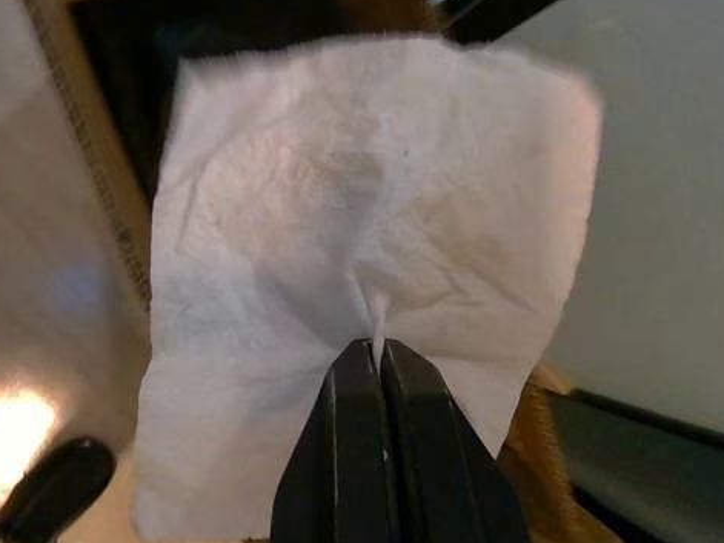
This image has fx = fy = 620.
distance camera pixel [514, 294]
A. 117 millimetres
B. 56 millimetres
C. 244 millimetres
A.
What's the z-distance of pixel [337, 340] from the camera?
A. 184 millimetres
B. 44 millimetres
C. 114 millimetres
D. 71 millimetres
C.
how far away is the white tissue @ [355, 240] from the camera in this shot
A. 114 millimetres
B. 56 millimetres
A.
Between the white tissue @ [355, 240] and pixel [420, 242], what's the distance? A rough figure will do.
12 millimetres.
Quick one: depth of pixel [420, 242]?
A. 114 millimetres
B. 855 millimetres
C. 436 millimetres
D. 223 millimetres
A.
